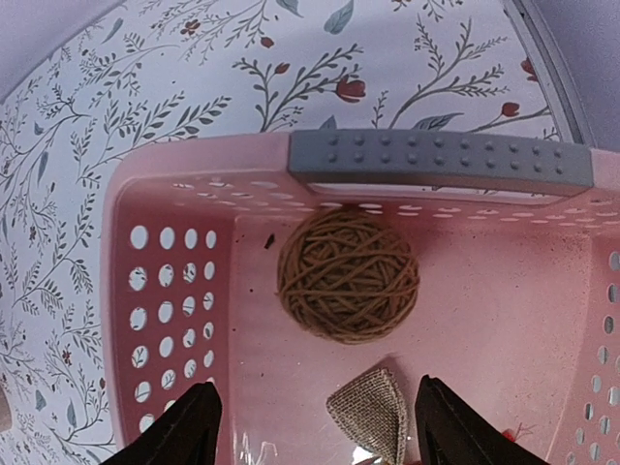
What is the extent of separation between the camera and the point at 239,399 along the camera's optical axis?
16.7 centimetres

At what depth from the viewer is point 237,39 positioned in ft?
0.591

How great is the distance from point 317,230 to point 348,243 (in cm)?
1.3

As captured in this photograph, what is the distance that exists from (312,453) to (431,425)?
11.2 centimetres

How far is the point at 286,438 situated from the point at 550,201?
0.563ft

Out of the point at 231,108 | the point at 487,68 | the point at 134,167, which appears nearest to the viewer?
the point at 134,167

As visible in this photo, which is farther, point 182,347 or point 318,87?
point 318,87

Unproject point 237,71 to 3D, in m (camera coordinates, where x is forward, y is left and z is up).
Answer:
(0.178, 0.044, 0.095)

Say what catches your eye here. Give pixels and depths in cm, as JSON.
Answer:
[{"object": "twine ball", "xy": [349, 276], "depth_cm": 10.2}, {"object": "pink basket", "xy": [174, 310], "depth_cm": 12.5}]

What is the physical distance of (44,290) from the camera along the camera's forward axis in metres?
0.217

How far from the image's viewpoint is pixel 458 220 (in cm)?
13.8

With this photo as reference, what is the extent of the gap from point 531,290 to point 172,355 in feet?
0.545

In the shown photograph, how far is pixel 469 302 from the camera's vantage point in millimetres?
142

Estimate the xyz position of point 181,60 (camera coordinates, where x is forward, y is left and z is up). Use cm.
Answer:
(18.9, 8.7, 11.4)

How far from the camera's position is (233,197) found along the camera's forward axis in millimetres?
119

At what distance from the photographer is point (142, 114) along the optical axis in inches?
7.65

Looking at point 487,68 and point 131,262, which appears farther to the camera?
point 487,68

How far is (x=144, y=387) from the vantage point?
0.106 m
